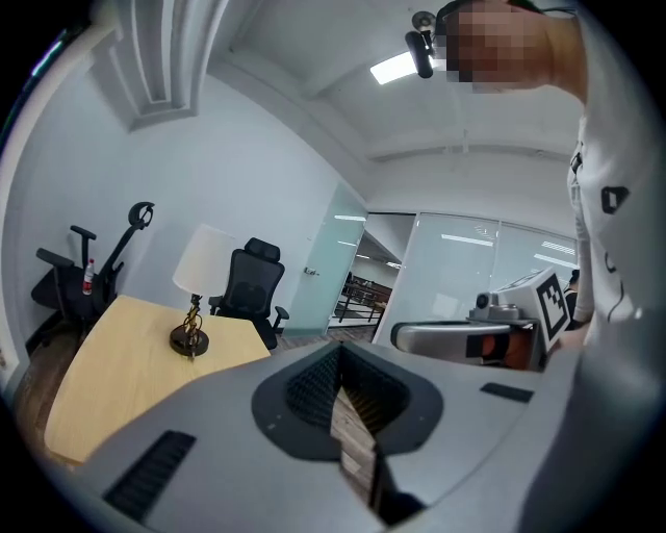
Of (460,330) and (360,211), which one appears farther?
(360,211)

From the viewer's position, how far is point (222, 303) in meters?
1.216

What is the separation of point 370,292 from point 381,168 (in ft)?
8.697

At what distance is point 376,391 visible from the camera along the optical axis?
0.067 meters

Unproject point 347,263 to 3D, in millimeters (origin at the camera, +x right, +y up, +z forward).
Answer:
(185, 31, 2623)

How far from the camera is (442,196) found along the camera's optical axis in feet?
6.083

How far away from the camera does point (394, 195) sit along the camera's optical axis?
238.0cm

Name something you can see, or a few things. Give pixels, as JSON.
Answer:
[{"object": "table", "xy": [104, 364]}]

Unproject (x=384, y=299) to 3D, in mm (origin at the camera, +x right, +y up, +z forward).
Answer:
(1172, -814, 3669)

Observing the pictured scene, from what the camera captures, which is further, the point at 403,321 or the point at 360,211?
the point at 360,211

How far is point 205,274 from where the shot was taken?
33.3cm

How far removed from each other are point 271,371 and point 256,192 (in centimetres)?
179.0

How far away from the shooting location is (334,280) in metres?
2.506

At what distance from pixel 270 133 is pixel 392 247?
3.041 meters

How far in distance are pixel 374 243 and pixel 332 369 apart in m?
3.513

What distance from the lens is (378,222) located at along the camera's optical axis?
2947 millimetres

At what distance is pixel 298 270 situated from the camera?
201.9cm

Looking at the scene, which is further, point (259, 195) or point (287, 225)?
point (287, 225)
